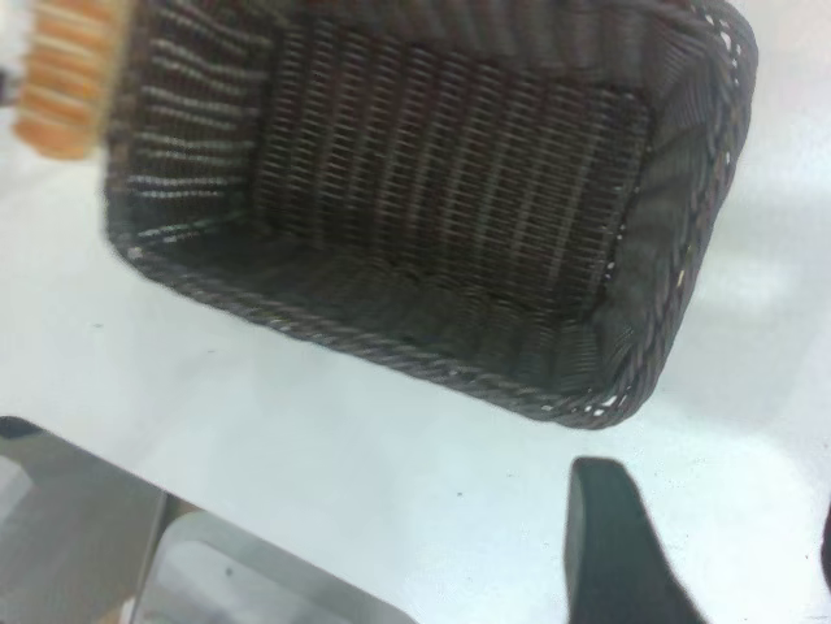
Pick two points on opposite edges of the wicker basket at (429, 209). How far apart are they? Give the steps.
Real span ≈ 28.1 cm
Opposite edges: (105, 215), (717, 215)
Span in the image = 717 − 105 = 612 px
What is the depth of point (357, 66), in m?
0.454
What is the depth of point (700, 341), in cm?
42.7
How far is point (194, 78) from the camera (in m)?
0.416
